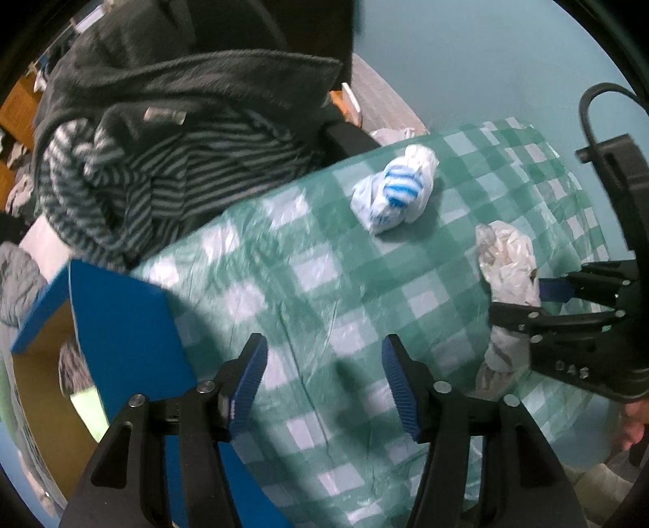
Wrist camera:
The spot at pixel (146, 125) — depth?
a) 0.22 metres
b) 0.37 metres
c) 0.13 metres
a
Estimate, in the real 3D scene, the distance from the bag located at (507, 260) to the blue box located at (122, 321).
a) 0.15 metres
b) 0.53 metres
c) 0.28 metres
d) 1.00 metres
c
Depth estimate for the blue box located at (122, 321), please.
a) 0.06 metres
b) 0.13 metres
b
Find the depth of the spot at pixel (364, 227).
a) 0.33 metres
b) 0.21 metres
b
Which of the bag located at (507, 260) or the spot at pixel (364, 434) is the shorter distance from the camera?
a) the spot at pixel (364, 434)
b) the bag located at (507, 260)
b
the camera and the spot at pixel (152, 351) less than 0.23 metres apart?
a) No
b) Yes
b
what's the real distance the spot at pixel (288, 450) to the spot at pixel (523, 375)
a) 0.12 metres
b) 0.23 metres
b
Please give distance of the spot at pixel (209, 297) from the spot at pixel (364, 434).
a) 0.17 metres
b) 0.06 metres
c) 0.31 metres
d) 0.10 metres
a
